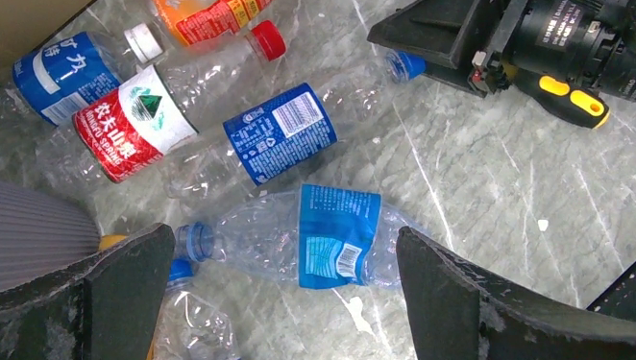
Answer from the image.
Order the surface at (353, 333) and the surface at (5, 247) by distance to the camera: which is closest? the surface at (5, 247)
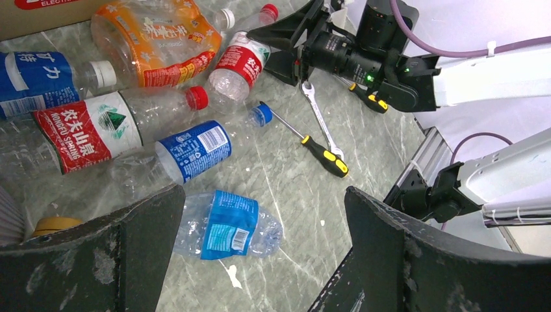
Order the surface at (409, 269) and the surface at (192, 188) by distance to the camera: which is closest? the surface at (409, 269)
